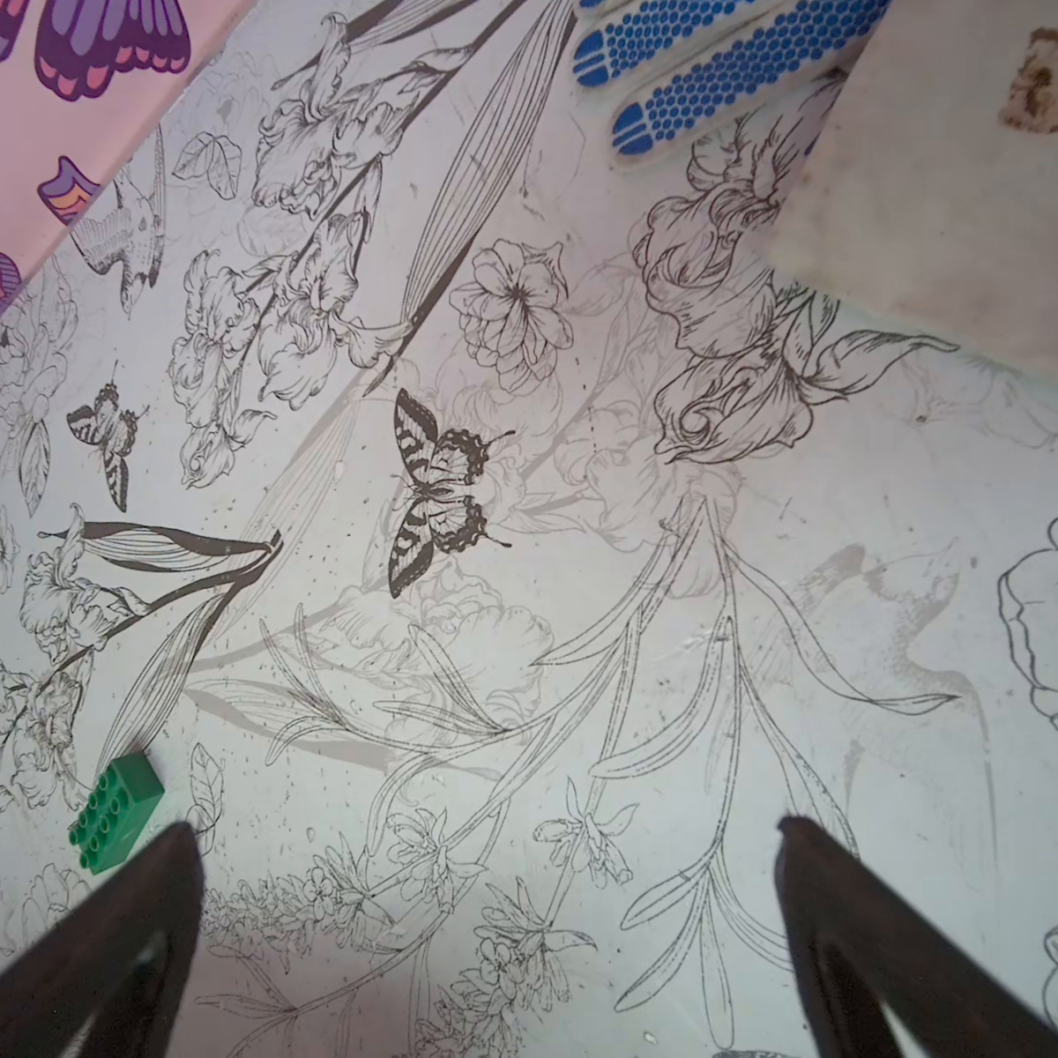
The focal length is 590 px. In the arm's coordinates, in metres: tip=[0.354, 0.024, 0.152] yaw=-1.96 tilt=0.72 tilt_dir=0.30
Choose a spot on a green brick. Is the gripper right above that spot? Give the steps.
Green brick: at (109, 824)
Where the gripper would land: (680, 692)
Gap right in the image ≈ -0.321 m
Gap up in the image ≈ -0.101 m
Image right, in the arm's axes = (cos(yaw), sin(yaw)) = (cos(-1.96), sin(-1.96)) = (-0.379, -0.925)
Image up, in the arm's axes = (-sin(yaw), cos(yaw)) = (0.925, -0.379)
Move = gap right × image right + gap up × image up = -0.321 × (-0.379, -0.925) + (-0.101) × (0.925, -0.379) = (0.028, 0.335) m
Goal = tip + move = (0.354, 0.024) + (0.028, 0.335) = (0.382, 0.359) m
Length of the move = √(0.028² + 0.335²) = 0.336 m
Lined up (within 0.02 m)? 0.336 ≥ 0.02, so no
